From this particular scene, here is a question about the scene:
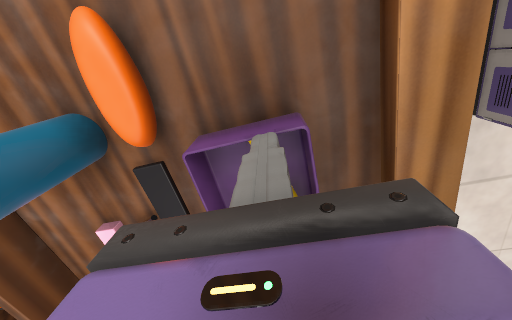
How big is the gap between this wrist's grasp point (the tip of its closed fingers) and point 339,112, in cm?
9.5

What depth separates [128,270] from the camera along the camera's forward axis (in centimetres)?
6.2

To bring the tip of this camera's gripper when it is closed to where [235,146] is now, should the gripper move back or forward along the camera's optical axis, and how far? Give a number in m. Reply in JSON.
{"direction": "forward", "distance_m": 0.056}

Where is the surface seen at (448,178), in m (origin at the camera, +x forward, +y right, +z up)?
(0.218, 0.198, -0.019)

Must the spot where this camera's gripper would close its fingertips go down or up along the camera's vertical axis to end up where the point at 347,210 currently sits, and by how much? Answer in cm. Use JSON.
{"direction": "down", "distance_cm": 2.7}

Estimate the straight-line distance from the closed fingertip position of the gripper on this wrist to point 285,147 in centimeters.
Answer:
5.9

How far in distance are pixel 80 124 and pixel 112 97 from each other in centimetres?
7.0

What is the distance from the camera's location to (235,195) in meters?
0.105

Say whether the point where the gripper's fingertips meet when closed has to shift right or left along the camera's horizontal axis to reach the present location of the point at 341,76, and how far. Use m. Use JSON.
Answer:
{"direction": "right", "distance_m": 0.074}

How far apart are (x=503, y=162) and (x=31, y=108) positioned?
5.971 feet

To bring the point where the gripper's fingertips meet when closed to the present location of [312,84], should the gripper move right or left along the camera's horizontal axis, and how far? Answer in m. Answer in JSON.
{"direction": "right", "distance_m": 0.047}

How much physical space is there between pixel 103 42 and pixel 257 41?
0.128 metres

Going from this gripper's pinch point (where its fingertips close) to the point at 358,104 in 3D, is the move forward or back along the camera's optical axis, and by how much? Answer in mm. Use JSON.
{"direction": "forward", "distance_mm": 33}

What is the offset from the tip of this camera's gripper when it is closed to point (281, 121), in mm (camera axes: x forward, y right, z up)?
(21, 15, 25)

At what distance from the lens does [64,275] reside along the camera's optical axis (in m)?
0.351

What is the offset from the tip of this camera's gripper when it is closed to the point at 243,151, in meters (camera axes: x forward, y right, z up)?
(0.059, -0.024, -0.002)

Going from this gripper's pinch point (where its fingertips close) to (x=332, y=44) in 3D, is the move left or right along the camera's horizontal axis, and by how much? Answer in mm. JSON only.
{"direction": "right", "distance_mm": 61}

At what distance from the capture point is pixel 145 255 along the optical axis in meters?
0.067

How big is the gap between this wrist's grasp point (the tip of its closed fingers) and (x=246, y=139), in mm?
19

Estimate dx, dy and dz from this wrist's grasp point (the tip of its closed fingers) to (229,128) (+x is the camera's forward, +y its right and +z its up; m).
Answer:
(0.048, -0.039, 0.023)
